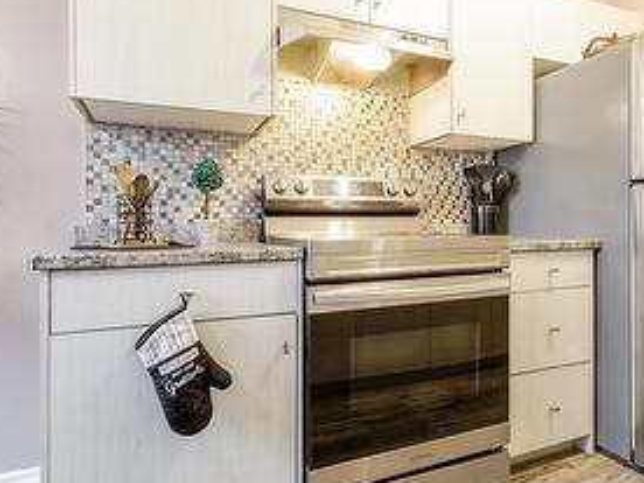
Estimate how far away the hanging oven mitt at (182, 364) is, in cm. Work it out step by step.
Edge pixels: (157, 320), (208, 425)
Actual size ≈ 28.6 cm
Apparent size = √((208 - 157)² + (425 - 320)²) = 117 px
Focal length ≈ 520 px
Depth = focal length × actual size / apparent size = 520 × 28.6 / 117 = 127.1 cm
